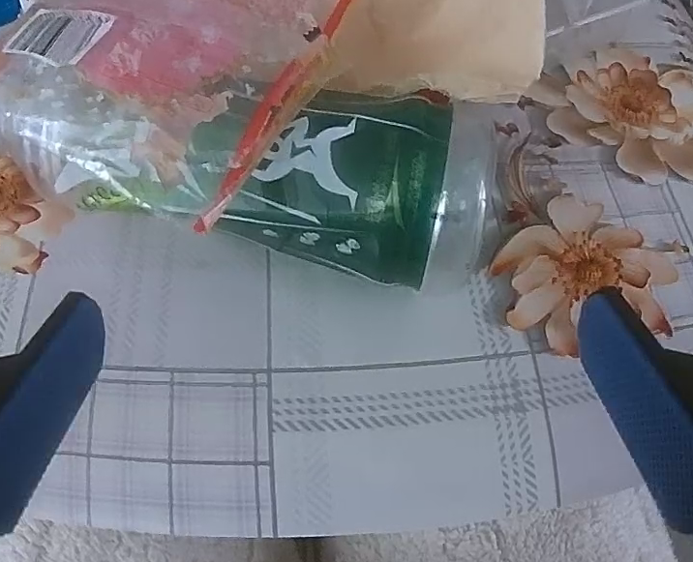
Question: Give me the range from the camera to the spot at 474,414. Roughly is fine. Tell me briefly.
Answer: The camera is separated from the spot at 474,414 by 0.21 m.

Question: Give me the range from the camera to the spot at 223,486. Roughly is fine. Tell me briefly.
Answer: The camera is separated from the spot at 223,486 by 0.19 m.

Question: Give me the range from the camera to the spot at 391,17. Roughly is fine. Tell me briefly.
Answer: The camera is separated from the spot at 391,17 by 0.24 m.

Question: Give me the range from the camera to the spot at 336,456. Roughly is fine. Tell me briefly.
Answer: The camera is separated from the spot at 336,456 by 0.20 m.

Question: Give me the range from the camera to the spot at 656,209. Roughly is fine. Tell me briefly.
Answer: The camera is separated from the spot at 656,209 by 0.26 m.

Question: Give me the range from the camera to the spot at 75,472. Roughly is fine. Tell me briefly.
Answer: The camera is separated from the spot at 75,472 by 0.19 m.

